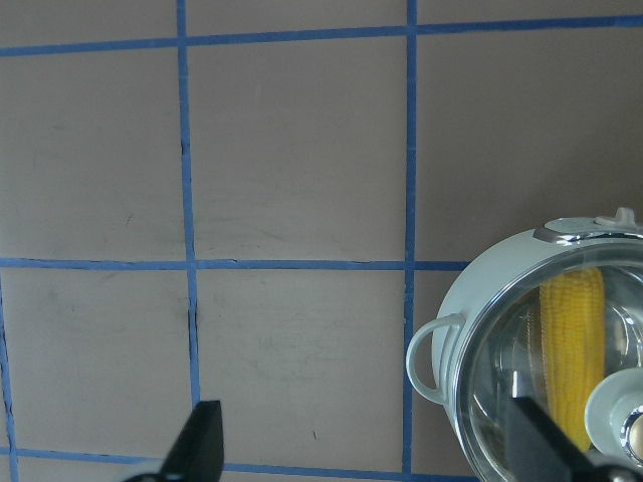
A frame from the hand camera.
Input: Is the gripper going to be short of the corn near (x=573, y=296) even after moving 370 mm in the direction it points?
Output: no
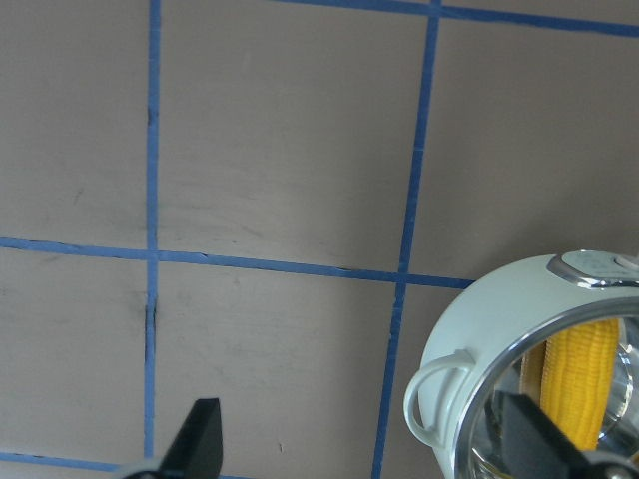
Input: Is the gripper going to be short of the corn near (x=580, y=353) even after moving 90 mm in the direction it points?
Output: yes
